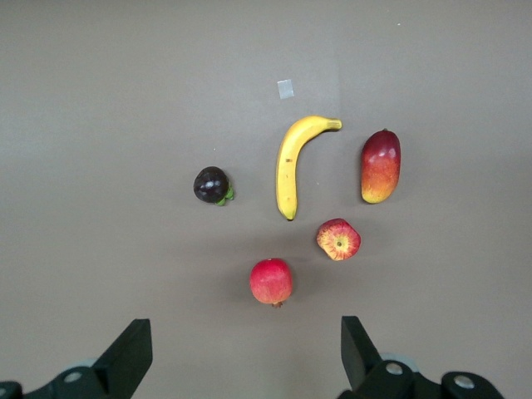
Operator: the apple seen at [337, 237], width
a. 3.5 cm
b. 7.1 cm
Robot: b
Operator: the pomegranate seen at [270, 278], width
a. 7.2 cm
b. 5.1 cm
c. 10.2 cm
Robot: a
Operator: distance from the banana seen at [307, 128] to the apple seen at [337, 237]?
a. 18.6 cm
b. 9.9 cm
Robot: a
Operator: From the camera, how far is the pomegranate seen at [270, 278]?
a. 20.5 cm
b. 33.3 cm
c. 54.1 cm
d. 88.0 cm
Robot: c
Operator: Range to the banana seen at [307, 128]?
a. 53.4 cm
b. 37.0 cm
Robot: a
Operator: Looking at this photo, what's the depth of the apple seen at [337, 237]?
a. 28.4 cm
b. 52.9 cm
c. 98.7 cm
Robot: b
